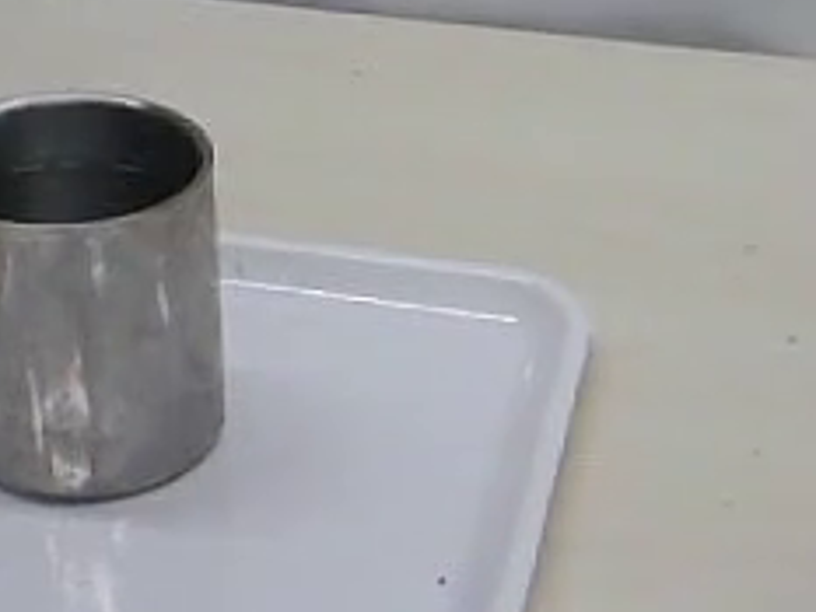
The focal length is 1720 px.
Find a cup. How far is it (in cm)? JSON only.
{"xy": [75, 257], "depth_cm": 39.3}
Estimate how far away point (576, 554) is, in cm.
42.5
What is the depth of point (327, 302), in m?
0.52
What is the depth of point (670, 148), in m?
0.62
